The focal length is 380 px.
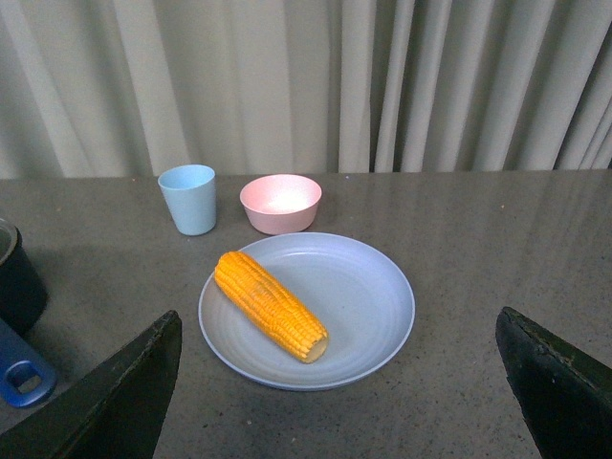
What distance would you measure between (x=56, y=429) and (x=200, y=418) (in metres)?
0.293

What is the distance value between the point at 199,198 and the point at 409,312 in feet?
1.029

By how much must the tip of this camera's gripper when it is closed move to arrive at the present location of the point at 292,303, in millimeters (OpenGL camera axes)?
(-22, -45, -271)

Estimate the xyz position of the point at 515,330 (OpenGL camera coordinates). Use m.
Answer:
(0.050, -0.023, -0.091)

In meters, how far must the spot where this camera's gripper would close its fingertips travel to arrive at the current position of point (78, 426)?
0.060

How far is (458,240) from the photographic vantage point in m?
0.542

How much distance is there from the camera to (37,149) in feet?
2.374

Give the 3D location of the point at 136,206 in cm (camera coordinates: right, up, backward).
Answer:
(-28.5, 4.7, -63.6)

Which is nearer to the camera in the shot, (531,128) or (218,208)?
(218,208)

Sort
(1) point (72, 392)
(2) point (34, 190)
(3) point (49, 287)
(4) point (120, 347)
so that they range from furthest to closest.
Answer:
(2) point (34, 190)
(3) point (49, 287)
(4) point (120, 347)
(1) point (72, 392)

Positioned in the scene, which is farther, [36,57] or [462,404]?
[36,57]

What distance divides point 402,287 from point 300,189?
0.852 ft

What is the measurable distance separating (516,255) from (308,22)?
0.457m

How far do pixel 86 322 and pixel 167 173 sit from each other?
230 millimetres

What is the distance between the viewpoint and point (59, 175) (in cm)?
74.7

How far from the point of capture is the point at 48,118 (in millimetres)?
659

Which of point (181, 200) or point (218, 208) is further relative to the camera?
point (218, 208)

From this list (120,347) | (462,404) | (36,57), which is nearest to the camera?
(462,404)

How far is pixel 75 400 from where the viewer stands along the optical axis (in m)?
0.067

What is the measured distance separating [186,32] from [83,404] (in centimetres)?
65.8

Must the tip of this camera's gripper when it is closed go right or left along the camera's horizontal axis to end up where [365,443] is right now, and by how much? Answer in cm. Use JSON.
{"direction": "right", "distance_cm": 4.0}

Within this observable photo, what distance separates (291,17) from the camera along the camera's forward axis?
567 millimetres

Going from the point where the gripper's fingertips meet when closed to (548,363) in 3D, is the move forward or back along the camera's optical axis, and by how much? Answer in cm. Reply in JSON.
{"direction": "back", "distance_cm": 2.0}

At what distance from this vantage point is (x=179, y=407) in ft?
1.081

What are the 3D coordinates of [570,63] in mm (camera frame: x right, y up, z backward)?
(423, 274, -605)

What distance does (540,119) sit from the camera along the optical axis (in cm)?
67.2

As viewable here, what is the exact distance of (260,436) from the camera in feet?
1.012
